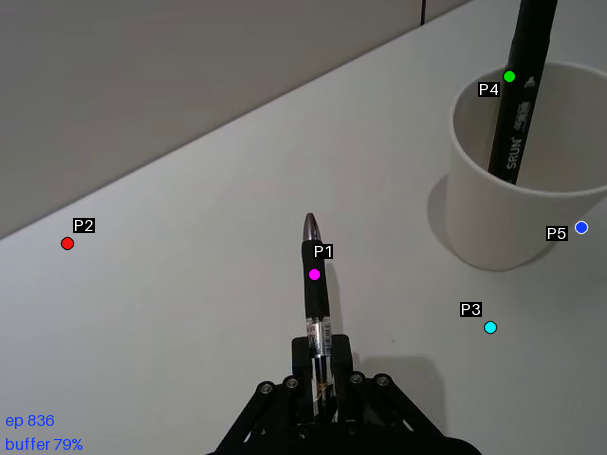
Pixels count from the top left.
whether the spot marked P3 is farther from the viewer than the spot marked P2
no
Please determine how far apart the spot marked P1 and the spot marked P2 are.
0.243 meters
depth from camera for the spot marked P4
0.188 meters
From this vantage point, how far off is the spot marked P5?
0.257 meters
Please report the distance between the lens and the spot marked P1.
0.183 meters
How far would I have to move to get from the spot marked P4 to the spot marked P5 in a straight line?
0.137 meters
